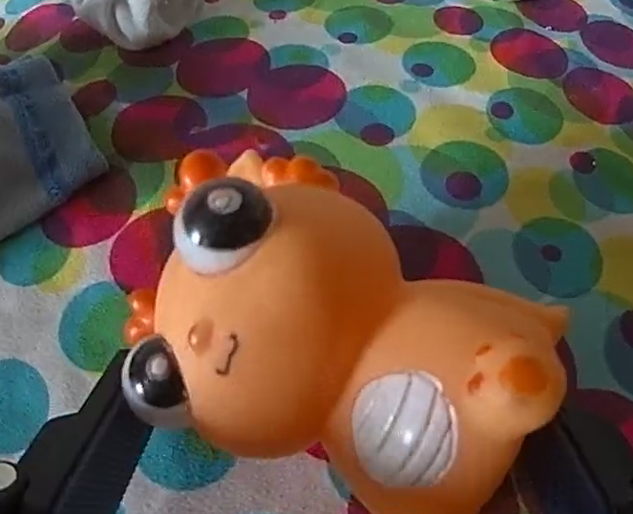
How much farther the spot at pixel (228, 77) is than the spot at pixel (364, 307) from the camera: 93 mm.
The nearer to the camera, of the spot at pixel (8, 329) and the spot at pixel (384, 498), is the spot at pixel (384, 498).
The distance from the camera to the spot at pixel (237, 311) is 90 mm.
